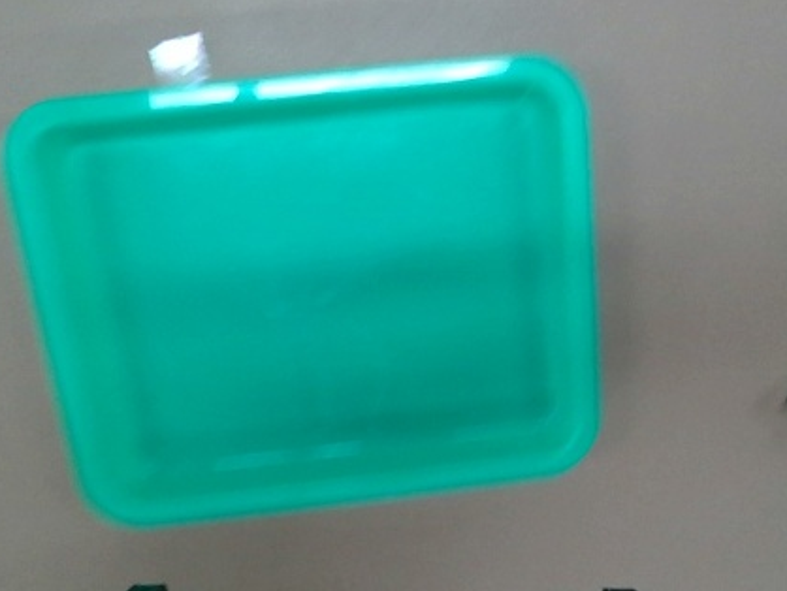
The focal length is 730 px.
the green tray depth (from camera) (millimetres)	465
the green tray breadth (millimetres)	330
